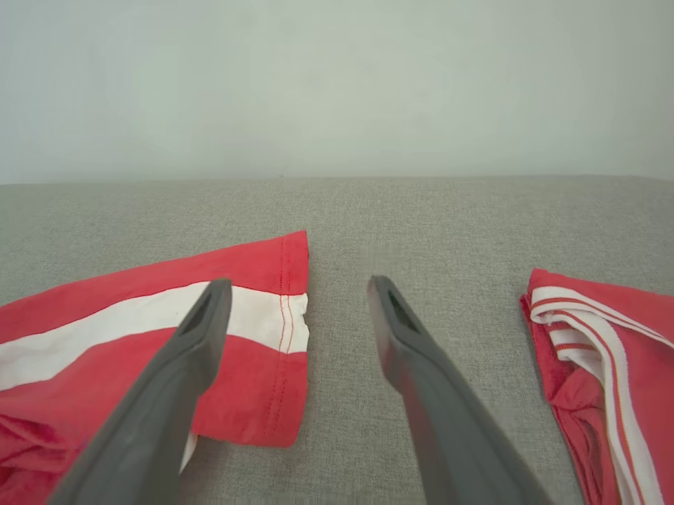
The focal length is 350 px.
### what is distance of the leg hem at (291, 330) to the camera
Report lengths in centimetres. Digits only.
19.6

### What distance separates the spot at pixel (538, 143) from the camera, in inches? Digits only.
19.1

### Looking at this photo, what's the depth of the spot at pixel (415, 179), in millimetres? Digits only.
385

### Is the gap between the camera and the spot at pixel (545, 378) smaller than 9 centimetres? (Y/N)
N.

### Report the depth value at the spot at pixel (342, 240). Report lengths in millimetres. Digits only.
298

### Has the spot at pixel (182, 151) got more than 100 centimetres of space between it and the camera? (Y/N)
N.

